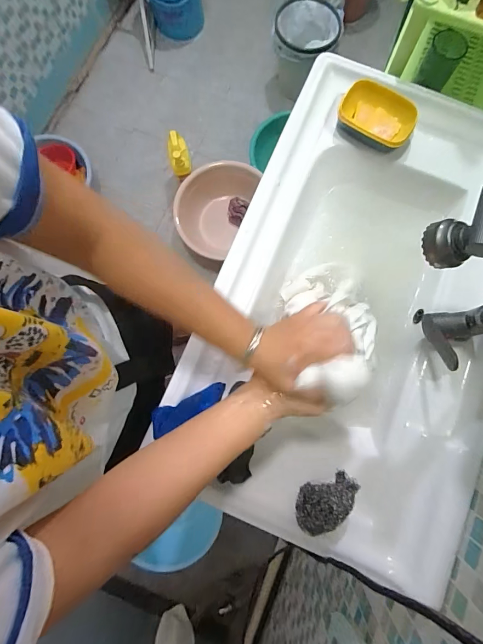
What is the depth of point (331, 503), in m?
0.454
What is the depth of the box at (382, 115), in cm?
57.7
